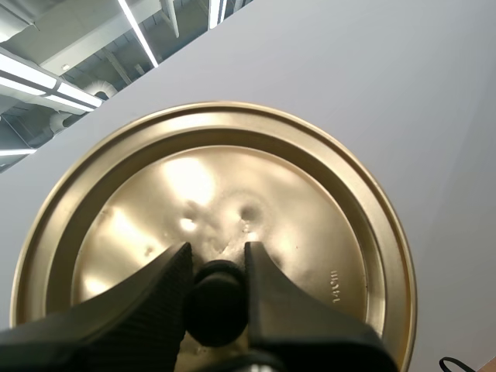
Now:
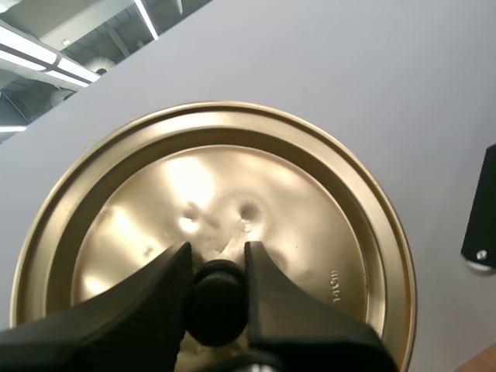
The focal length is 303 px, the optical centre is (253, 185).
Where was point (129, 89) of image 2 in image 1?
[129, 115]
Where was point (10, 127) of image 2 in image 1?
[11, 151]
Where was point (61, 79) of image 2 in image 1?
[60, 103]
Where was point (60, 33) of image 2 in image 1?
[59, 59]
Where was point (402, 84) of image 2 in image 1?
[391, 102]
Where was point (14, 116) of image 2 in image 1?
[13, 140]
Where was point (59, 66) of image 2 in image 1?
[58, 90]
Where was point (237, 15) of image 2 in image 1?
[231, 43]
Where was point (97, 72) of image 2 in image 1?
[95, 95]
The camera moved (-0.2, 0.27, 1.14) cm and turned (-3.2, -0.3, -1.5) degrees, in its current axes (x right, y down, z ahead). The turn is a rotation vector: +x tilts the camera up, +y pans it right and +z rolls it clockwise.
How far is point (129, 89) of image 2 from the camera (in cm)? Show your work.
Same point in image 1: (129, 115)
Lens distortion: small
Corrected for the turn = (129, 115) rotated by (3.2, 0.3, 1.5) degrees = (131, 94)
Shift in y = 94 - 89 = 5 px, too small to triangulate
Depth ≈ 39.1 cm
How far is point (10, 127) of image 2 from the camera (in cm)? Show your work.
Same point in image 1: (11, 151)
Lens distortion: small
Corrected for the turn = (11, 151) rotated by (3.2, 0.3, 1.5) degrees = (13, 128)
Shift in x = 13 - 10 = 3 px, too small to triangulate
Depth ≈ 281.9 cm
